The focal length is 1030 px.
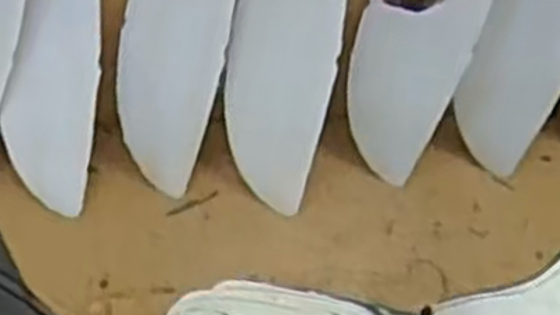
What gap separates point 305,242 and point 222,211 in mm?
58

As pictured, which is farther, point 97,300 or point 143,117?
point 143,117

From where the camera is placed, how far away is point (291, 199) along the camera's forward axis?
64.0 cm

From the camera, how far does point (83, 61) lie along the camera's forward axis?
24.76 inches

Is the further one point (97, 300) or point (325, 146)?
point (325, 146)

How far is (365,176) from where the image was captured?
66.3cm

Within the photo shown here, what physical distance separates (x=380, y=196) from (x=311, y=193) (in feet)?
0.140

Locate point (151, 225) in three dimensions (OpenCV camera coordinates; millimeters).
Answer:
(-80, 43, 642)

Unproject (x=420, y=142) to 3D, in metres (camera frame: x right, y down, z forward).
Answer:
(0.087, -0.010, 0.653)

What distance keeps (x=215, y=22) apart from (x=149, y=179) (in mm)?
111

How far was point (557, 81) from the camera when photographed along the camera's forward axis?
640 millimetres

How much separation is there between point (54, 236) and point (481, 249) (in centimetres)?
25.8

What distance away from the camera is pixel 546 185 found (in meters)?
0.667

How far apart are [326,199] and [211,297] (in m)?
0.161

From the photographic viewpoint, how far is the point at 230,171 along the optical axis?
672 mm

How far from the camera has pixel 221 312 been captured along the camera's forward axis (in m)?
0.498

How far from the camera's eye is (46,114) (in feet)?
2.085

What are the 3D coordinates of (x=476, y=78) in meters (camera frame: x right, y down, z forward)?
(0.120, -0.049, 0.650)

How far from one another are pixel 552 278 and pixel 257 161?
26.4 cm

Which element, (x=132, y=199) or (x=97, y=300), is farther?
(x=132, y=199)

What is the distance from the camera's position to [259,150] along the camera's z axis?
645 millimetres
